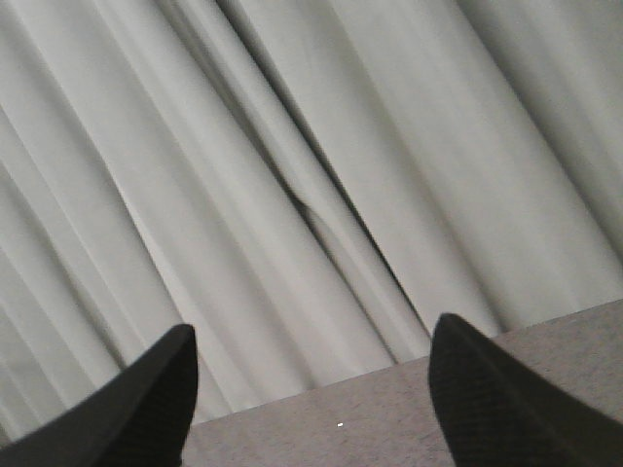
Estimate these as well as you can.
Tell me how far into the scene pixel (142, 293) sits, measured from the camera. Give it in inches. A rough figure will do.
37 inches.
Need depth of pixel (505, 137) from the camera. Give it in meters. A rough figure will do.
0.58 meters.
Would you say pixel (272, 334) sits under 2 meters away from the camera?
Yep.
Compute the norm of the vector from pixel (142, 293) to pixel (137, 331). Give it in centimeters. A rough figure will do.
8 centimeters.
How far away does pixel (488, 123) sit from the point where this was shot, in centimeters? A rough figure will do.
58 centimeters.
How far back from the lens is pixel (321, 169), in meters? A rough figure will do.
0.71 meters.
